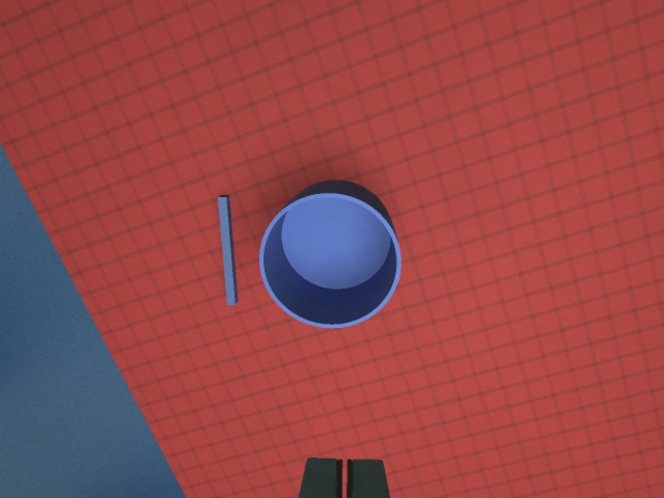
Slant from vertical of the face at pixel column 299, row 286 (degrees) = 2
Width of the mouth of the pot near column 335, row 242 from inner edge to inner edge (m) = 0.11
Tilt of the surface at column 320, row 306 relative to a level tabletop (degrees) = 89
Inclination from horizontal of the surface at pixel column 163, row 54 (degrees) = 0
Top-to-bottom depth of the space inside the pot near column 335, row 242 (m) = 0.07
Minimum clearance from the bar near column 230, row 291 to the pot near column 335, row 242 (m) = 0.04
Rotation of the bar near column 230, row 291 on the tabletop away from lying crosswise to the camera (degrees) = 89
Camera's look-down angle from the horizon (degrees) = 73
